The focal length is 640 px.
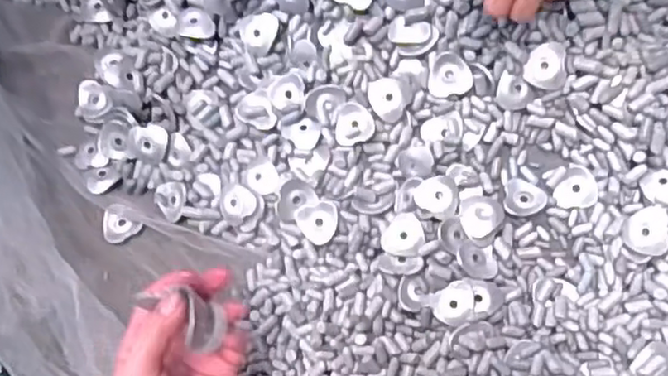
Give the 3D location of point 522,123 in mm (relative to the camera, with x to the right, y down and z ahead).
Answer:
(156, -52, 519)

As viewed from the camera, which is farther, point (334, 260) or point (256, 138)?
point (256, 138)

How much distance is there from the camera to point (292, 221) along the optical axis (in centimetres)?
53.8

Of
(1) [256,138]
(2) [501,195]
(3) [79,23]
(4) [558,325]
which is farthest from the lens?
(3) [79,23]

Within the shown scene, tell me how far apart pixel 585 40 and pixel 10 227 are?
1.571ft

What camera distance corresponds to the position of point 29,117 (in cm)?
61.9

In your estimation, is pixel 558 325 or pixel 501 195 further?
pixel 501 195

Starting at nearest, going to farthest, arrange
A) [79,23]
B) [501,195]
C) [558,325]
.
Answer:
1. [558,325]
2. [501,195]
3. [79,23]

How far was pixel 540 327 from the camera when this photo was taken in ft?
1.53

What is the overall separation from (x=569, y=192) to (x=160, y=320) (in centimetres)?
32.4

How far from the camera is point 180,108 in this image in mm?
605

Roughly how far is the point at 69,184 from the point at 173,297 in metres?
0.26

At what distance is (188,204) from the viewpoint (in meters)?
0.58

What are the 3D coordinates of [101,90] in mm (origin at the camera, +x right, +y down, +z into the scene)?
(-207, -84, 629)

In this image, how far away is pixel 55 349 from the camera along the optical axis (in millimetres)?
538

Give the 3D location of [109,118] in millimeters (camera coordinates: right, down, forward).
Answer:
(-194, -58, 609)

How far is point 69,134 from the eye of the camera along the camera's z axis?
638 millimetres

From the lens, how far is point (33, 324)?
0.53m

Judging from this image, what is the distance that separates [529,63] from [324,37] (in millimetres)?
174

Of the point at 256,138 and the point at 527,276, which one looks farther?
the point at 256,138

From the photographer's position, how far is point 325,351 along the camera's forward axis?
19.83 inches

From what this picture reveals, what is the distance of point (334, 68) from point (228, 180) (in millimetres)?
132

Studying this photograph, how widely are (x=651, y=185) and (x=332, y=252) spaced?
0.846ft
